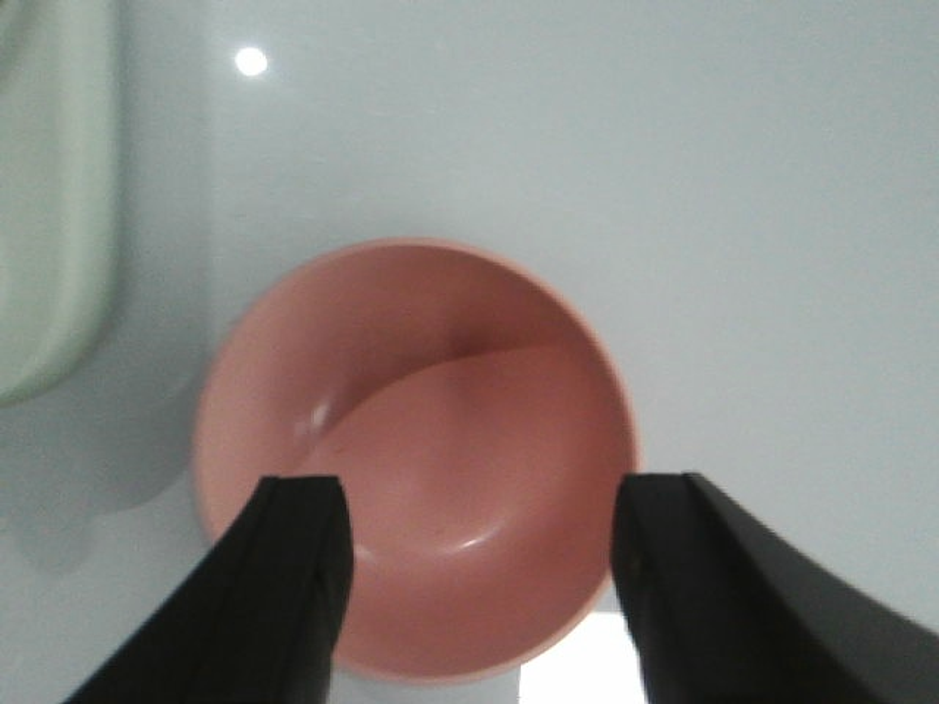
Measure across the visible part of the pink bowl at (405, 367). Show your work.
Real size ≈ 13.1 cm
Edge pixels: (266, 295), (582, 614)
Size in the image = √((582 - 266)² + (614 - 295)²) = 449 px
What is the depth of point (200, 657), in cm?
7.3
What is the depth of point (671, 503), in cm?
10.1
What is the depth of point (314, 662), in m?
0.086
